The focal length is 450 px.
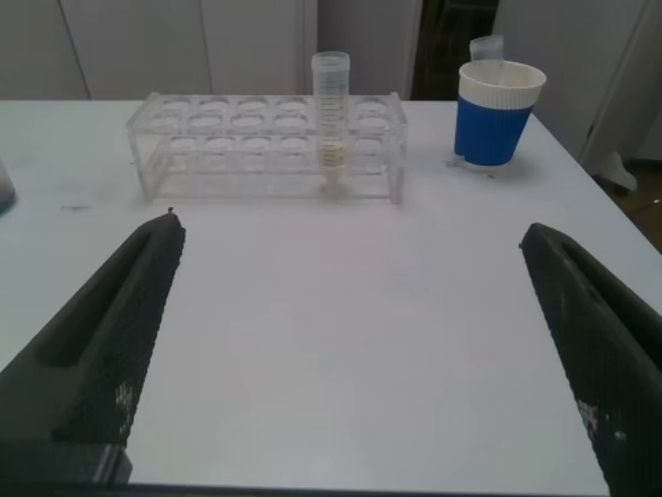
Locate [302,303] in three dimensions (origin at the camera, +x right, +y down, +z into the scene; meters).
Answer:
(-0.020, 0.039, 0.317)

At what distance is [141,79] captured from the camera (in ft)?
4.438

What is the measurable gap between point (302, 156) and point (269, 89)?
862 millimetres

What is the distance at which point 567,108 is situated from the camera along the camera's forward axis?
1531 millimetres

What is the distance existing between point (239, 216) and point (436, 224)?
0.173 meters

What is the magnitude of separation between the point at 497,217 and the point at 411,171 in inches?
4.05

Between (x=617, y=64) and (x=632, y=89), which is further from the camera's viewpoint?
(x=632, y=89)

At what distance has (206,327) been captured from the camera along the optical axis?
0.297 meters

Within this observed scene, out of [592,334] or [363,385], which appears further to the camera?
[363,385]

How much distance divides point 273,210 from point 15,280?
8.26 inches

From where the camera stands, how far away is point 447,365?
0.279 metres

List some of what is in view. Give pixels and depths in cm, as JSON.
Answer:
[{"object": "rack", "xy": [235, 138], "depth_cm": 39.5}]

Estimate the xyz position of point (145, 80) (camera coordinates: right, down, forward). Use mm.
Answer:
(-570, -514, 1355)

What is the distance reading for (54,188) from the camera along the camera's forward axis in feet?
1.419

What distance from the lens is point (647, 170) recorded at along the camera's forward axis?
1.840 meters

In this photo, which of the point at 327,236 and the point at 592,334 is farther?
the point at 327,236

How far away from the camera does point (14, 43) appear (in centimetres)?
121.8

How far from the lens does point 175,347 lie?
0.285m
